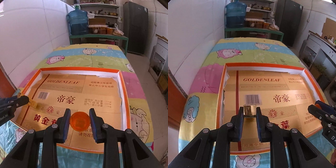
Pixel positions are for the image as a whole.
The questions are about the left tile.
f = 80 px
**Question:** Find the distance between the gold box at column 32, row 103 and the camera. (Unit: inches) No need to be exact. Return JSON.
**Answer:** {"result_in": 7}

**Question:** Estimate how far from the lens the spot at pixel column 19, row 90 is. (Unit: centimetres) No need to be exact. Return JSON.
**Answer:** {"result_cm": 25}

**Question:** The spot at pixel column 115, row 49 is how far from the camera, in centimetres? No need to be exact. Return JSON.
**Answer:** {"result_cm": 48}

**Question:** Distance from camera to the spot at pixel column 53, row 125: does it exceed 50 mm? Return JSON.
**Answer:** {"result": true}

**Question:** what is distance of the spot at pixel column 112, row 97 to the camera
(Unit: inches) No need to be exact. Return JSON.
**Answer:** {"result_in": 8}

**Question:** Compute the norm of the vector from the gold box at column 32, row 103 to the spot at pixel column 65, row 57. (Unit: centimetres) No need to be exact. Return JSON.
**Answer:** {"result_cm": 31}

